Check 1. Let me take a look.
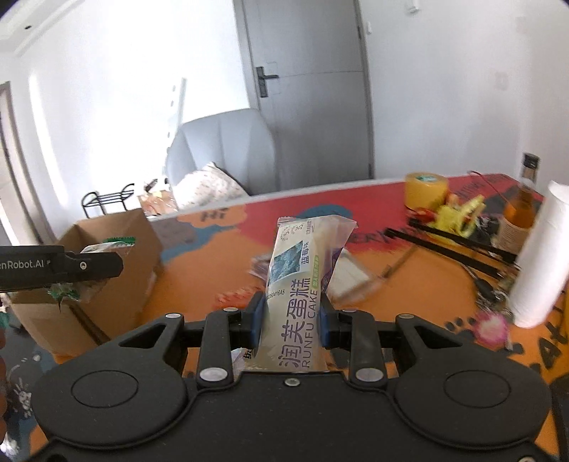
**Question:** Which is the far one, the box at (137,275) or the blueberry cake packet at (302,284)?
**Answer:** The box.

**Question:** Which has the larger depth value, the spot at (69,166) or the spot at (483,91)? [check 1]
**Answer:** The spot at (69,166).

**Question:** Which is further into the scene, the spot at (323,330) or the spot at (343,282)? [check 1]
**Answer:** The spot at (343,282).

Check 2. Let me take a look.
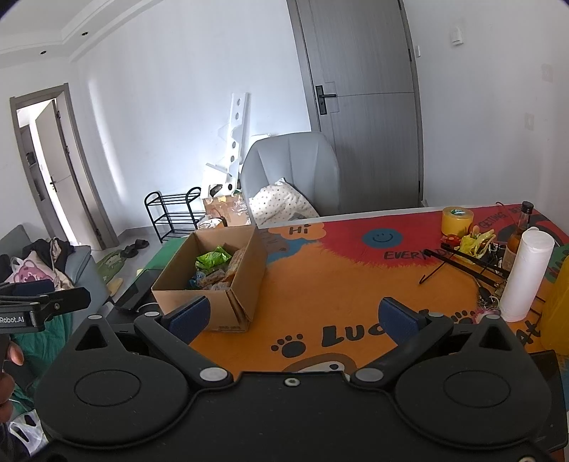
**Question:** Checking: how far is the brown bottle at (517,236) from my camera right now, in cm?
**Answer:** About 35.7 centimeters.

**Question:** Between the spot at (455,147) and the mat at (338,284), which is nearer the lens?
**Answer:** The mat at (338,284).

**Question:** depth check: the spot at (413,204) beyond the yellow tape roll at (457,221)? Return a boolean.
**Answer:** True

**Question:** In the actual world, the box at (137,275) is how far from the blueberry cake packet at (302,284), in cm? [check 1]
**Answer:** About 26.2 centimeters.

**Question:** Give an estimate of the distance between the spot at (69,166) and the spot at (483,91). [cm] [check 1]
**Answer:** About 299.4 centimeters.

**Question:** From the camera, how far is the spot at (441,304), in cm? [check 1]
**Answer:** About 24.9 centimeters.

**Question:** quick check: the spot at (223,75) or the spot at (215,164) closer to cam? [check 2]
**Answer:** The spot at (223,75).

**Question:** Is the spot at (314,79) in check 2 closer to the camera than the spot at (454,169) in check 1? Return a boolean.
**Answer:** False

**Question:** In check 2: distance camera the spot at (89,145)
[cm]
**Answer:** About 217.3 centimeters.

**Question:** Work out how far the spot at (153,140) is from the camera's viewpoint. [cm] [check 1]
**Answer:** About 178.1 centimeters.

